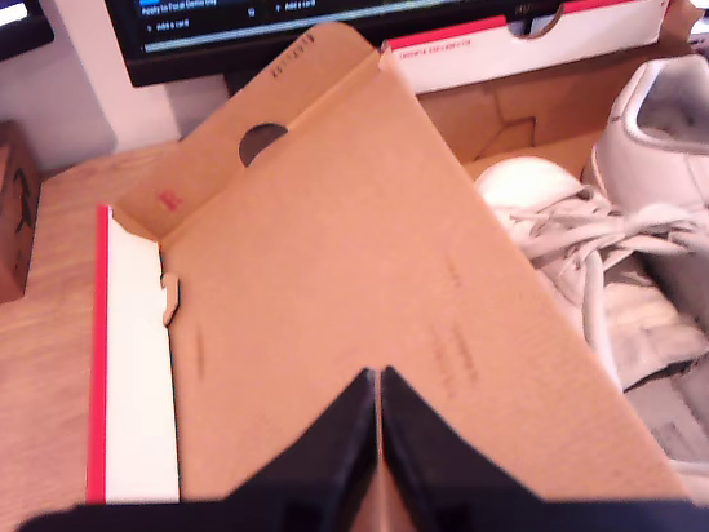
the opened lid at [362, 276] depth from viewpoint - 27.5 cm
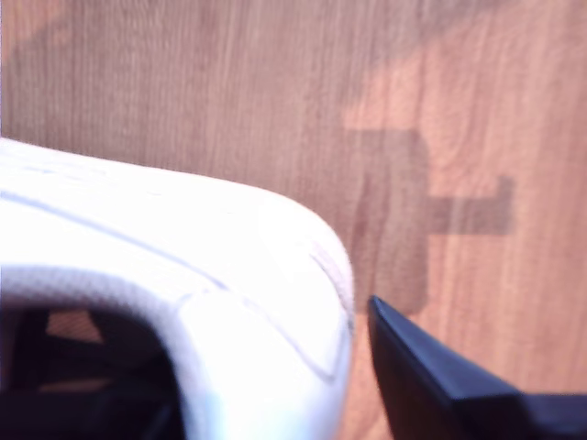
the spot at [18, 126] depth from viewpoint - 16.2 cm
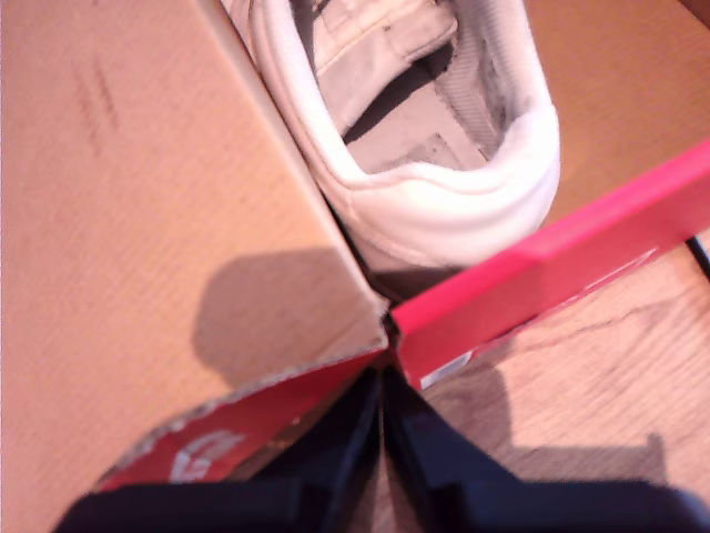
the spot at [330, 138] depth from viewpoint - 13.7 cm
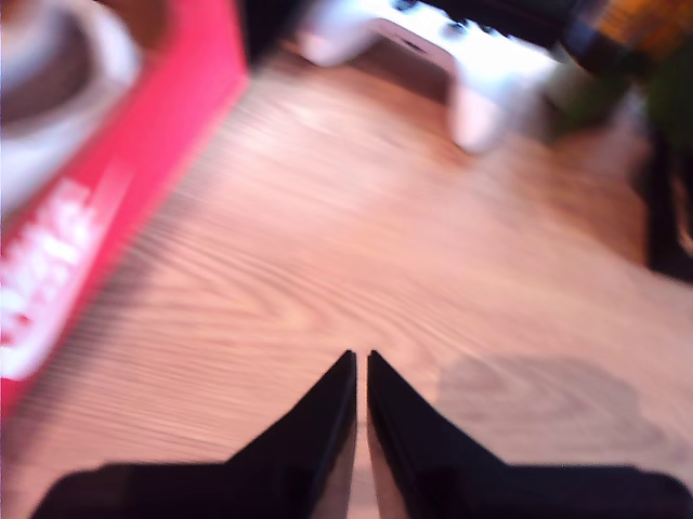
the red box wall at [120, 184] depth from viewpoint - 25.3 cm
